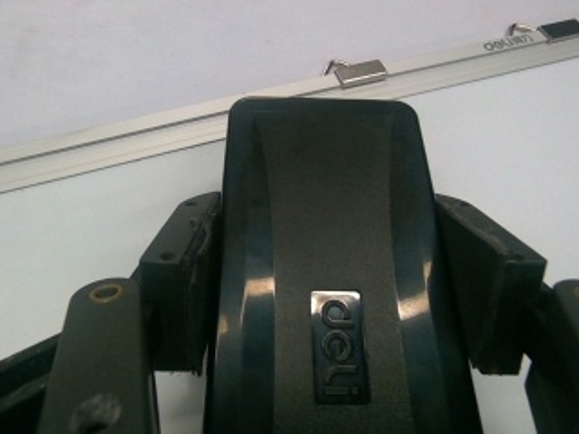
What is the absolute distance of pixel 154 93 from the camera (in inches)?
6.15

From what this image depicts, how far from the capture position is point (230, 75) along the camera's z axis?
6.41 inches

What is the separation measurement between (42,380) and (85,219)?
0.067m

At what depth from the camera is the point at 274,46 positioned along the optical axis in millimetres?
173

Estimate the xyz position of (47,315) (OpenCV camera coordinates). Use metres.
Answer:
(-0.067, 0.027, 0.106)

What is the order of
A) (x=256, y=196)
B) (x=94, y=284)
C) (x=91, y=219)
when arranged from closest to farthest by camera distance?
(x=94, y=284) < (x=256, y=196) < (x=91, y=219)

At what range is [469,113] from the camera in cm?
14.9

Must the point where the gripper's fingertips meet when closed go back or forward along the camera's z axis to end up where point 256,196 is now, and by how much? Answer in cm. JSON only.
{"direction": "back", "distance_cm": 2.3}

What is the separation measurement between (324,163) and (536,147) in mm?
97

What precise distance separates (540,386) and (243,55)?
15.6cm

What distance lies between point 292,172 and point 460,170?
7.5 centimetres

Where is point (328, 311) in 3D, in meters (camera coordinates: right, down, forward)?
(0.007, 0.018, 0.076)

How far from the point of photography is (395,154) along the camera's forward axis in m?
0.095

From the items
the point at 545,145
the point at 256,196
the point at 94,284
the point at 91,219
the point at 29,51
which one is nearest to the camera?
the point at 94,284

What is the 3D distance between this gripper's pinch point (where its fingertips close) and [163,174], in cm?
5.4

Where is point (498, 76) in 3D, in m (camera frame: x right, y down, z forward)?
(0.084, -0.056, 0.158)

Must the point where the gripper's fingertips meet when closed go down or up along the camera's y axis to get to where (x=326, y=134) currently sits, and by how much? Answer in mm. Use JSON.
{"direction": "up", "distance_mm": 22}

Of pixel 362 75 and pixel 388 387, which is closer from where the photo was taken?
pixel 388 387

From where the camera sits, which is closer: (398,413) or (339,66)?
(398,413)

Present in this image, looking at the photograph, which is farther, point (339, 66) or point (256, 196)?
point (339, 66)

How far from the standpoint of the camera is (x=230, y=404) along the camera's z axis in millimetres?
68

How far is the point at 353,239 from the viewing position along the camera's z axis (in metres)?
0.084

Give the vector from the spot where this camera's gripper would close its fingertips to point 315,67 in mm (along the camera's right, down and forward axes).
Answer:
(4, -65, 55)

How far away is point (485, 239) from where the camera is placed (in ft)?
0.244

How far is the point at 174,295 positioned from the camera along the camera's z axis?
6.8 centimetres

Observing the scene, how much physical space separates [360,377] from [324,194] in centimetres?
3.9

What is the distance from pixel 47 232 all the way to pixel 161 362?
0.070 meters
